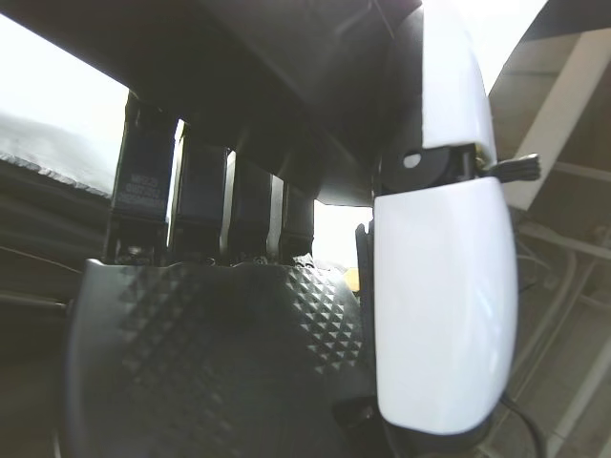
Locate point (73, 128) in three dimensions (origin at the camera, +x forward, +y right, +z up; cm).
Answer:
(28.1, -22.5, 11.4)

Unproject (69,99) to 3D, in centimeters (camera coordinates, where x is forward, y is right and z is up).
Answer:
(26.9, -22.0, 13.6)

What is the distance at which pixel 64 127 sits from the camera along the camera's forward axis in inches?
10.90

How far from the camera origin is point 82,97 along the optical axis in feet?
0.898

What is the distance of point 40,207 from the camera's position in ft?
0.998

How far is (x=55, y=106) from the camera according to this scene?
26.6 cm

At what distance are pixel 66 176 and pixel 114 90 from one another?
100 millimetres

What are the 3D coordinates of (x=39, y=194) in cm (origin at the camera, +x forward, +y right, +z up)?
(29.5, -27.2, 5.3)

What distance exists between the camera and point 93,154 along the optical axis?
29.9 centimetres

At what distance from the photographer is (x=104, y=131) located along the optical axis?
295 mm

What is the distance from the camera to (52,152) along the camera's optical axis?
0.281 m

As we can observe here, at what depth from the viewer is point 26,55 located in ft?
0.780

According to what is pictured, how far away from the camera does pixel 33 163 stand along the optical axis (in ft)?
0.911
